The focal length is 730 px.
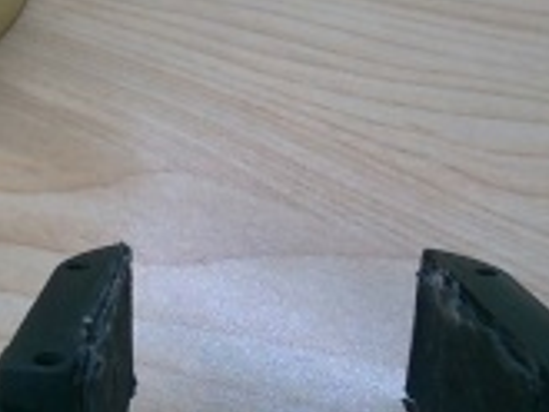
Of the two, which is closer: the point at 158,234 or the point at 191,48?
the point at 158,234

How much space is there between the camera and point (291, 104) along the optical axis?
0.538 ft

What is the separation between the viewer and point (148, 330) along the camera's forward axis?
131 mm

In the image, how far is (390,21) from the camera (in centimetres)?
17.8

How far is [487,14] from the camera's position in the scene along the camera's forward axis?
0.177 meters

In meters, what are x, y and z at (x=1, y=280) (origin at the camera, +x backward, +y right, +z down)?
(-0.140, -0.055, 0.015)

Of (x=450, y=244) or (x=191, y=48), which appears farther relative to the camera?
(x=191, y=48)

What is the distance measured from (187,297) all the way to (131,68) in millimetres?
67

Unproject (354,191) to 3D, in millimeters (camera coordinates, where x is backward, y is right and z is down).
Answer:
(-148, 16, -3)

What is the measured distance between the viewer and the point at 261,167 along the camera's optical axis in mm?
153

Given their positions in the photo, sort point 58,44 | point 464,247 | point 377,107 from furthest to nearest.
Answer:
1. point 58,44
2. point 377,107
3. point 464,247

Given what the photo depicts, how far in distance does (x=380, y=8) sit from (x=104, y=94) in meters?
0.069

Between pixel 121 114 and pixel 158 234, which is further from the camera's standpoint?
pixel 121 114

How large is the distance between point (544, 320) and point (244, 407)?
56 mm

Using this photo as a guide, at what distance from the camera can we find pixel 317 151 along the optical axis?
155 millimetres

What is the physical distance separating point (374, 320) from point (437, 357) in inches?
1.34

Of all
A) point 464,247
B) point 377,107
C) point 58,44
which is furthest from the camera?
point 58,44

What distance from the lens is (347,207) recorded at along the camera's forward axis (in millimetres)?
145

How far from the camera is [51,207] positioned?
0.151 metres

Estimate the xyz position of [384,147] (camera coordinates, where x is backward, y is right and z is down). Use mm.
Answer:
(-154, 22, -12)

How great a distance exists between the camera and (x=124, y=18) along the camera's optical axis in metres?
0.187

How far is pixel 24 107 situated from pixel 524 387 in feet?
0.439
